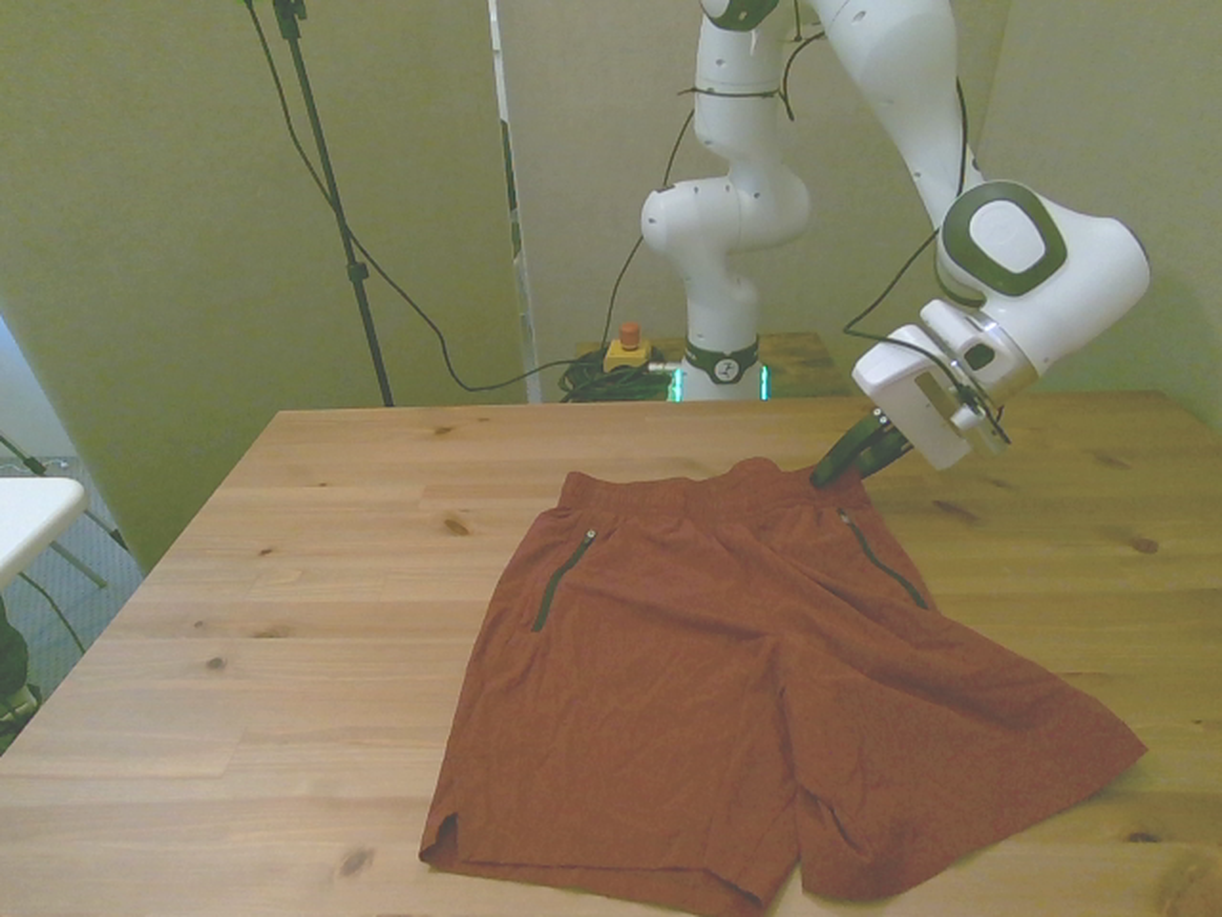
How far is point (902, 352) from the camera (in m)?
0.664
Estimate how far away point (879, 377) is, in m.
0.666
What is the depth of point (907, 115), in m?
0.760
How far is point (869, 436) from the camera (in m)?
0.728
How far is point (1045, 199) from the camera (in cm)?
66.3
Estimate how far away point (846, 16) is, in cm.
71.0
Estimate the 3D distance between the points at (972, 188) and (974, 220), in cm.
3.6
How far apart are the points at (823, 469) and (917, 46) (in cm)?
40.5
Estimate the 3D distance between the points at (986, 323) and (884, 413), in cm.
11.8
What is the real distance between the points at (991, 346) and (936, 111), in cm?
27.5
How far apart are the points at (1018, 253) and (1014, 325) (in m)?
0.063
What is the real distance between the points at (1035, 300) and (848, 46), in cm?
30.3
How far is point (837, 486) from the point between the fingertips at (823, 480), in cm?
1.6
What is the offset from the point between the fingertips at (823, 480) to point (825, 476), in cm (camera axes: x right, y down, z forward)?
-0.5, -0.5, -2.4
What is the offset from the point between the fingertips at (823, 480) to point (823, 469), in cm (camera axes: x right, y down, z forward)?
-0.6, -1.2, -2.1
